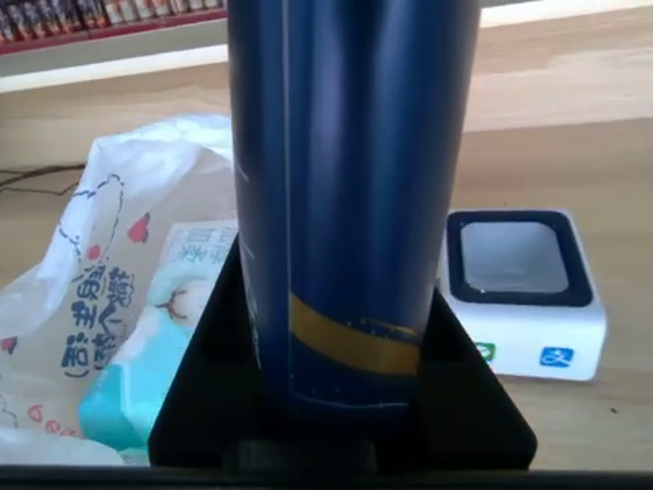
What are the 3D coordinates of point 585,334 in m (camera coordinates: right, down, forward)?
(0.155, 0.054, 0.283)

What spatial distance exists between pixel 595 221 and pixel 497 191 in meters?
0.10

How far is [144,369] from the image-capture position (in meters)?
0.26

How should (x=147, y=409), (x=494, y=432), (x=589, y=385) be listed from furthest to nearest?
(x=589, y=385) > (x=147, y=409) > (x=494, y=432)

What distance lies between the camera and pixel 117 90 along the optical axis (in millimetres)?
612

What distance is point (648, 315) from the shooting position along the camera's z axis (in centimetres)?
36.4

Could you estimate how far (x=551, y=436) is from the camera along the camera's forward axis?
0.977 feet

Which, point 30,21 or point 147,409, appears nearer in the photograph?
point 147,409

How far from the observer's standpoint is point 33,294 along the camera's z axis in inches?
11.23

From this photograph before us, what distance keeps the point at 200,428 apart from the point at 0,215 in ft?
2.33

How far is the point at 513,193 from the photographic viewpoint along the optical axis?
510mm

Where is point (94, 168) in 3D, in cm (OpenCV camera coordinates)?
(-16.1, -5.4, 29.7)

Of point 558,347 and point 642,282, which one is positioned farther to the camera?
point 642,282

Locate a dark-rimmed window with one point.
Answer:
(525,289)

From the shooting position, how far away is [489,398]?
75 mm

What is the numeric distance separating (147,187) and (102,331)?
12.4 centimetres

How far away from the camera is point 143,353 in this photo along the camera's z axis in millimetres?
265

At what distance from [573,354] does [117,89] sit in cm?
62.4
